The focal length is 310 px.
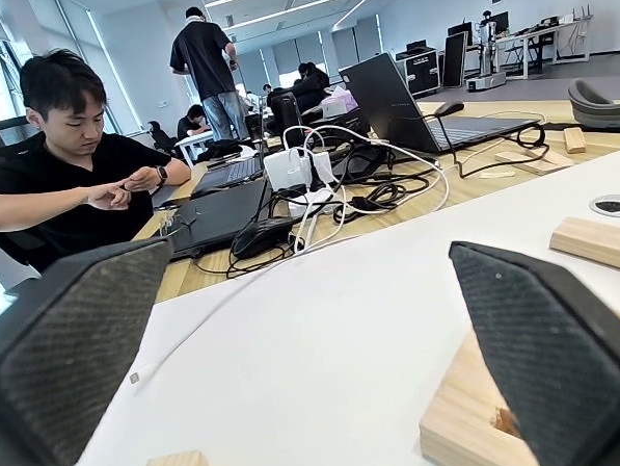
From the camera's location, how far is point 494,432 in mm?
161

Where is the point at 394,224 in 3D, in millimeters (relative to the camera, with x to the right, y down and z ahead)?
(128, -14, 479)

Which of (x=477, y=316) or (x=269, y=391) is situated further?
(x=269, y=391)

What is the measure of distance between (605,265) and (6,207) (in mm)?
1133

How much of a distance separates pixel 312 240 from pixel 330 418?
11.71 inches

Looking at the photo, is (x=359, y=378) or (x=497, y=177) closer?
(x=359, y=378)

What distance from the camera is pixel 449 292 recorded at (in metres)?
0.299

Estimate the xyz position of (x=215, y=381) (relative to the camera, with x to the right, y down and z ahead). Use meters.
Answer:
(-0.084, 0.132, 0.279)

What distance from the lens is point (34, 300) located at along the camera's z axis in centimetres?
5.4

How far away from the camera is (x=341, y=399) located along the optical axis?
0.757 ft

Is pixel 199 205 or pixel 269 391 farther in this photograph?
pixel 199 205

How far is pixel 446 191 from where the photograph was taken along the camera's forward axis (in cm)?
51.1

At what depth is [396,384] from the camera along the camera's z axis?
229 millimetres

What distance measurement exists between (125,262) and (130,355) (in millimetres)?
22

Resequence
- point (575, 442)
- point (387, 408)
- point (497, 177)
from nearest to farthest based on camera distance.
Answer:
point (575, 442) → point (387, 408) → point (497, 177)

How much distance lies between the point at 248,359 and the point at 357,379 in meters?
0.108

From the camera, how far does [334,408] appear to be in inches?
8.89

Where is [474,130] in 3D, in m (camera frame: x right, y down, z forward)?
(0.402, -0.250, 0.776)

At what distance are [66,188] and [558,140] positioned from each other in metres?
1.204

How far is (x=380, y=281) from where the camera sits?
345 mm

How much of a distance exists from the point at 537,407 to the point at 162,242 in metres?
0.092

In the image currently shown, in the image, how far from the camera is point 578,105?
1.952 feet

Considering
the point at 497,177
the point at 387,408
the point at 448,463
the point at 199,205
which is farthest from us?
the point at 199,205
